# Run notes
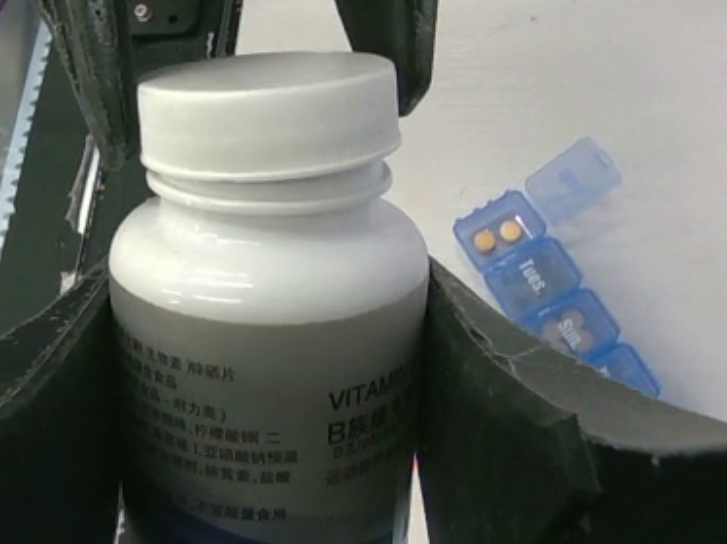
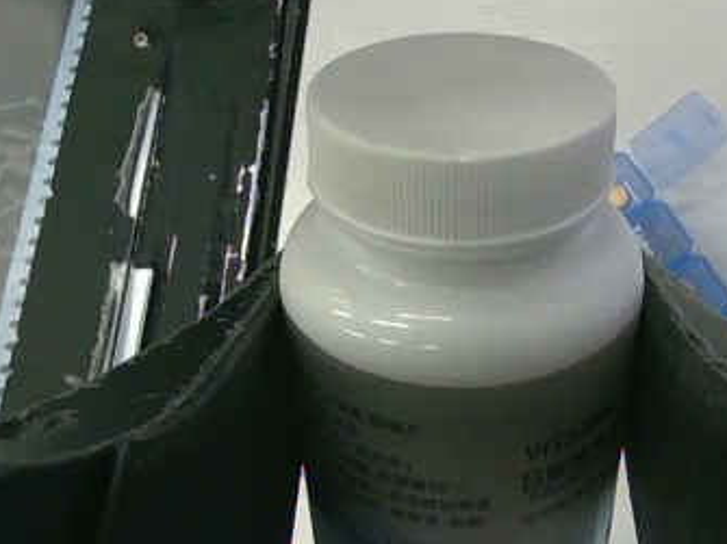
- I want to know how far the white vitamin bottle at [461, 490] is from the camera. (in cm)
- 10.2 centimeters
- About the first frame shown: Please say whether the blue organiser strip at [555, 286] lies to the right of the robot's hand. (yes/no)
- yes
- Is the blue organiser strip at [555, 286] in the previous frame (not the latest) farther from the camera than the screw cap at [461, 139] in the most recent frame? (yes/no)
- yes
